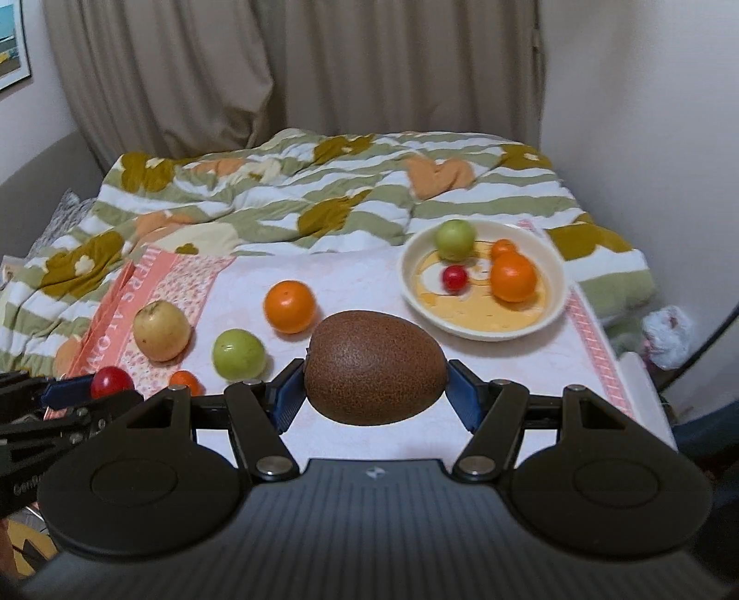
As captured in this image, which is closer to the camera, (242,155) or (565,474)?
(565,474)

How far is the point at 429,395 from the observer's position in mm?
123

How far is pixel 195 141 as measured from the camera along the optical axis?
127.0 centimetres

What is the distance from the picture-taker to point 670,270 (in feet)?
2.04

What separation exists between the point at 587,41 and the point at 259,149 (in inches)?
49.59

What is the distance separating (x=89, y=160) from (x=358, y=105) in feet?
4.46

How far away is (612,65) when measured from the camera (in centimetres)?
65.8

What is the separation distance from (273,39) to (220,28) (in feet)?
0.75

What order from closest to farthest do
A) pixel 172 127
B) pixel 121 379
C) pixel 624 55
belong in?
pixel 121 379 < pixel 624 55 < pixel 172 127

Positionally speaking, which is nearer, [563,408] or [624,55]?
[563,408]

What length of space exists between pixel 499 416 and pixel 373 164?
107.8 cm

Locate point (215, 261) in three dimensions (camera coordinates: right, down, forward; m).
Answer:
(-0.256, -0.036, 0.514)

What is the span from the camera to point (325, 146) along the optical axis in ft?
3.87

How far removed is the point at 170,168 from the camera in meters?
0.99

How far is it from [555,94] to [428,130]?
1.916 ft

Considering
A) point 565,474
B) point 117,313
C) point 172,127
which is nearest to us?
point 565,474

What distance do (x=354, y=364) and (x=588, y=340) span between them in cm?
31.2

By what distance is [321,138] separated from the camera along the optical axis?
1280 mm

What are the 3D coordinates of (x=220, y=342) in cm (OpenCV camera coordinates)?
(-14.9, 5.7, 30.9)

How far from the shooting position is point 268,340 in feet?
1.21

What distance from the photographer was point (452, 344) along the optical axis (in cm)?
34.2

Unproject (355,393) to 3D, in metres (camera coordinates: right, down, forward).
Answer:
(-0.006, 0.038, 0.116)

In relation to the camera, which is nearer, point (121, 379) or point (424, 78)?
point (121, 379)
